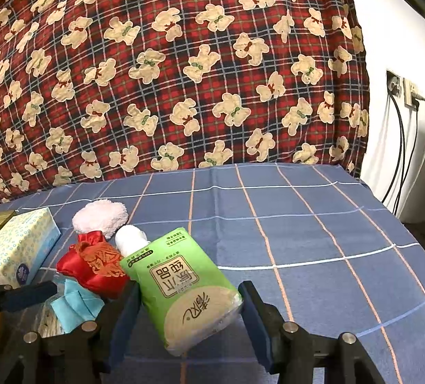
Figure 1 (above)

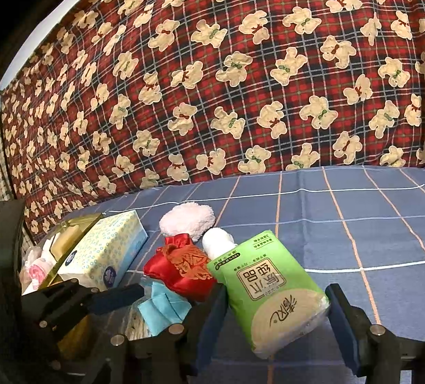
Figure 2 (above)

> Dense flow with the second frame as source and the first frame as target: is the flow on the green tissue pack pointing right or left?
left
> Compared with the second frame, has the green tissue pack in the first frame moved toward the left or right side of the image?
left
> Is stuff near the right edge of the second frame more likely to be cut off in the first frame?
no
